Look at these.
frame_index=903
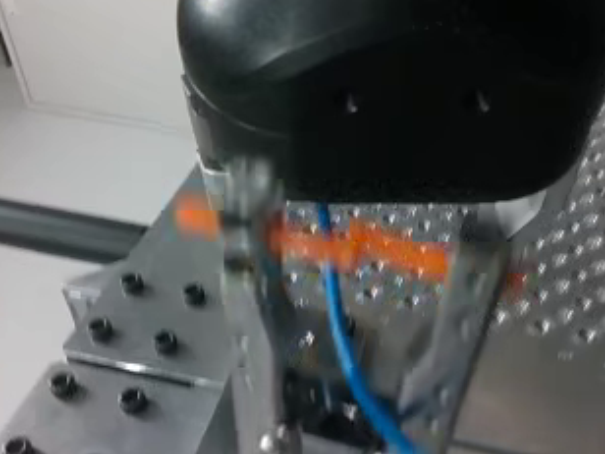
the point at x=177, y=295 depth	28.2 cm.
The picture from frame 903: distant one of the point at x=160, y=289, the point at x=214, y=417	The point at x=160, y=289.
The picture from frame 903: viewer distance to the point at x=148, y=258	30.1 cm.
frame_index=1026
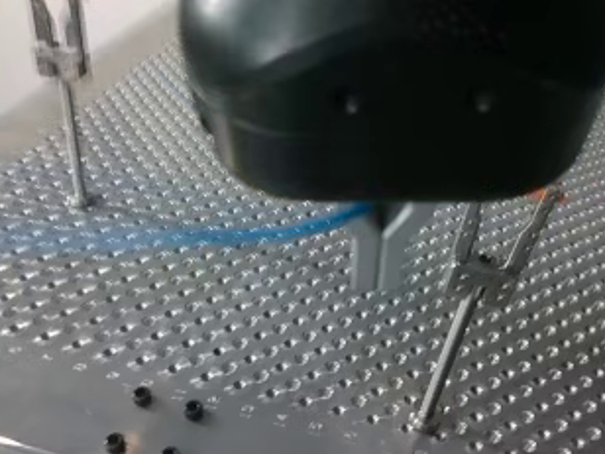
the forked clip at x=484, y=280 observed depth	27.0 cm.
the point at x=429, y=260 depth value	45.9 cm.
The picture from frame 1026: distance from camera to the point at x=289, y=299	41.1 cm.
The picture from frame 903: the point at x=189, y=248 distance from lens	30.6 cm.
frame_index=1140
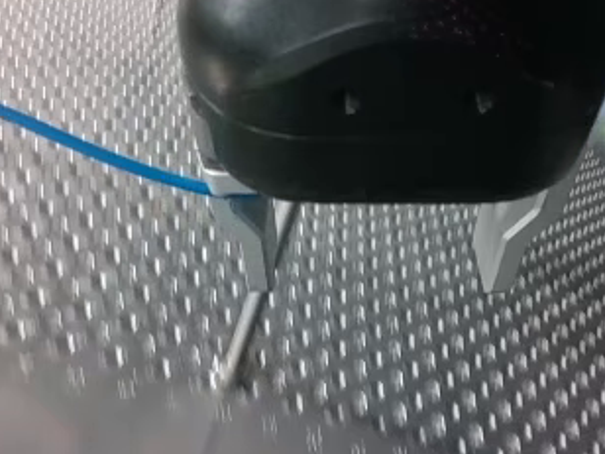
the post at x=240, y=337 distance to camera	25.6 cm.
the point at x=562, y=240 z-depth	48.0 cm.
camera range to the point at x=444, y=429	28.3 cm.
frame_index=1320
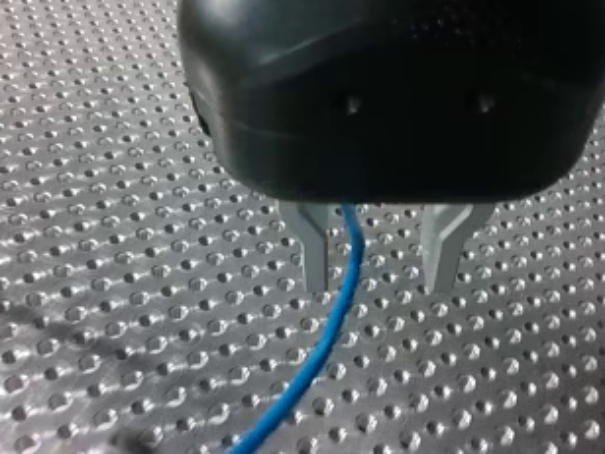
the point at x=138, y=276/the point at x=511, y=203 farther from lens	The point at x=511, y=203.
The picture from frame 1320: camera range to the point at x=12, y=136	36.4 cm.
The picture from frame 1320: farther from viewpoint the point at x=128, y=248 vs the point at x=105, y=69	The point at x=105, y=69.
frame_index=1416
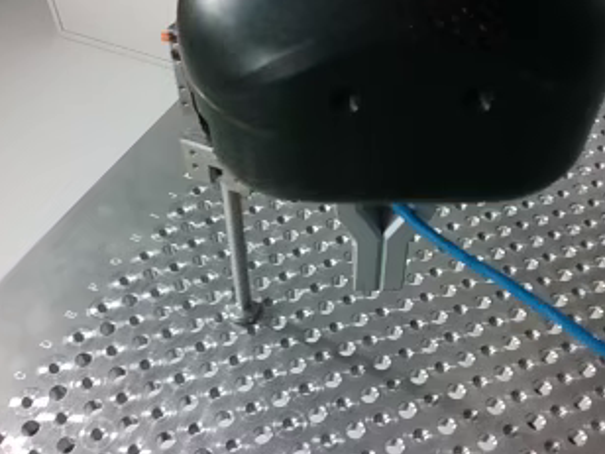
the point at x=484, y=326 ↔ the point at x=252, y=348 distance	12.7 cm.
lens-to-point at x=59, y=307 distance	32.7 cm.
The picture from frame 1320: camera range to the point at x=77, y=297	28.6 cm.
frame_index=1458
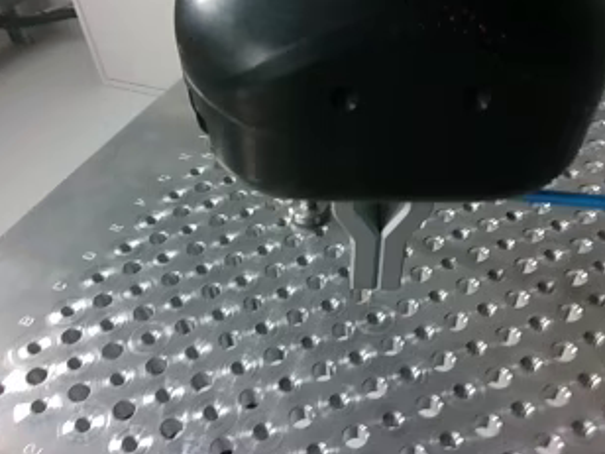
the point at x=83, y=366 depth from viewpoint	23.0 cm.
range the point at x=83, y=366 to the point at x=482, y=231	17.6 cm.
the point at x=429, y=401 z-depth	20.7 cm.
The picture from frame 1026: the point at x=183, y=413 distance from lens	33.3 cm.
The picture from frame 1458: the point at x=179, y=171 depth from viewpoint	31.4 cm.
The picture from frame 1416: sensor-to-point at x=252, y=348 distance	31.3 cm.
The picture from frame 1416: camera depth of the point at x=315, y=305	33.1 cm.
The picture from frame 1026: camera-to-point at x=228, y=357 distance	36.7 cm.
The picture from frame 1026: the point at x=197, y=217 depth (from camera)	46.9 cm.
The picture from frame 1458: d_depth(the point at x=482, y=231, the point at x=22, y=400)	4.6 cm.
